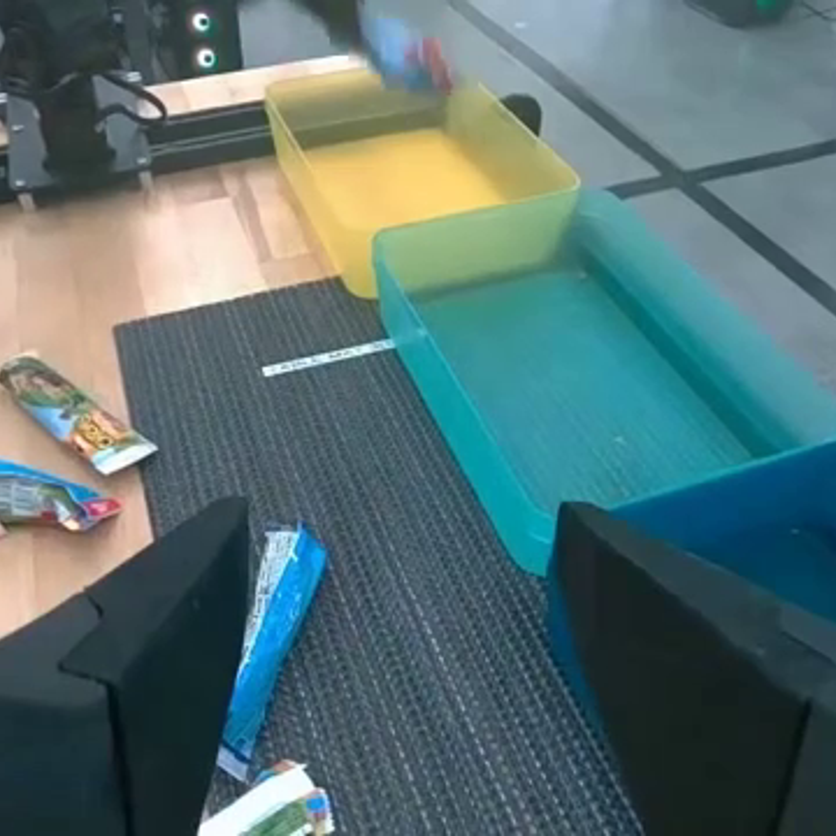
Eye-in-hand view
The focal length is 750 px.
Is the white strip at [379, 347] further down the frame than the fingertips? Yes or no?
No.
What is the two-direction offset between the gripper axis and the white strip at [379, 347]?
It's 2 cm right and 9 cm down in the gripper's frame.
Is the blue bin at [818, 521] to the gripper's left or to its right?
Confirmed: right.
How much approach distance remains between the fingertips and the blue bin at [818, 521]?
27 cm from the fingertips.
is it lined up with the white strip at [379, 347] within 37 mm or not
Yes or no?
No
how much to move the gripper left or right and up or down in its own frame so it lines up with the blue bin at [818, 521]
The alignment correction needed for the blue bin at [818, 521] in the gripper frame is 26 cm right and 14 cm down.
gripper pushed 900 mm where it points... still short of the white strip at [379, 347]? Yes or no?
No
